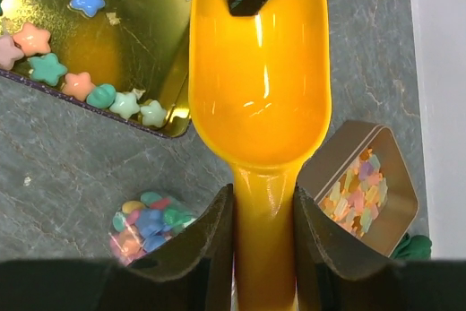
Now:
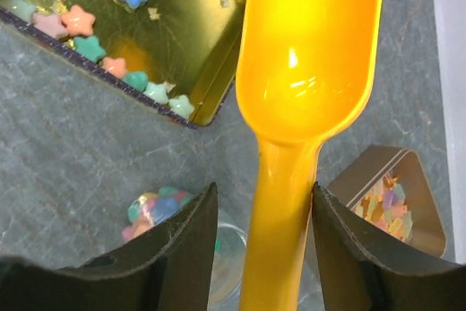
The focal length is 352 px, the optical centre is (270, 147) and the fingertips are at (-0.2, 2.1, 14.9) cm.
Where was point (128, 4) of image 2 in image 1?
[84, 12]
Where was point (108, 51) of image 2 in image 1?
[70, 67]
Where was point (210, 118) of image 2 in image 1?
[183, 128]
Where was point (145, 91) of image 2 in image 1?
[114, 104]
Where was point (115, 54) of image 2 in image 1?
[77, 68]
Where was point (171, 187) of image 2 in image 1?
[153, 192]
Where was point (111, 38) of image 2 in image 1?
[71, 52]
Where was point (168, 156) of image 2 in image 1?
[146, 161]
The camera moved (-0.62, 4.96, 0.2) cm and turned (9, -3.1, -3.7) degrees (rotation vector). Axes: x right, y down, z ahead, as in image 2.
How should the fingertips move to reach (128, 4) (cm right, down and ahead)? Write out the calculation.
Match in image 1: (84, 12)
Lens distortion: small
Corrected for the turn = (84, 12) rotated by (-9, 3.1, 3.7) degrees = (122, 65)
Shift in y = 65 - 4 = 61 px
Pixels from centre = 65 - 147 = -82 px
Depth = (focal length × move down - pixels from centre × move ahead) / shift = (352 × 4.96 - (-82) × 0.2) / 61 = (1745.92 - (-16.4)) / 61 = 1762.32 / 61 = 28.9 cm
Right of the camera ≈ -11.8 cm
Down from the camera ≈ -11.9 cm
From the fingertips = (right, down, depth) - fingertips = (-11.8, -11.9, 28.9) - (-0.2, 2.1, 14.9) = (-11.6, -14.0, 14.0) cm
Would the fingertips close on that exact spot? no
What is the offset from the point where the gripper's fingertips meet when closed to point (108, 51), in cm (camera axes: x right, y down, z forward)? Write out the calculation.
Match in image 1: (70, 67)
Lens distortion: small
Corrected for the turn = (70, 67) rotated by (-9, 3.1, 3.7) degrees = (103, 114)
Shift in y = 114 - 51 = 63 px
Pixels from centre = 114 - 147 = -33 px
Depth = (focal length × move down - pixels from centre × move ahead) / shift = (352 × 4.96 - (-33) × 0.2) / 63 = (1745.92 - (-6.6)) / 63 = 1752.52 / 63 = 27.8 cm
Right of the camera = (x - centre x) × depth / focal length = (108 - 270) × 27.8 / 352 = -12.8 cm
Down from the camera = (y - centre y) × depth / focal length = (51 - 147) × 27.8 / 352 = -7.6 cm
From the fingertips = (right, down, depth) - fingertips = (-12.8, -7.6, 27.8) - (-0.2, 2.1, 14.9) = (-12.6, -9.7, 12.9) cm
Would the fingertips close on that exact spot? no
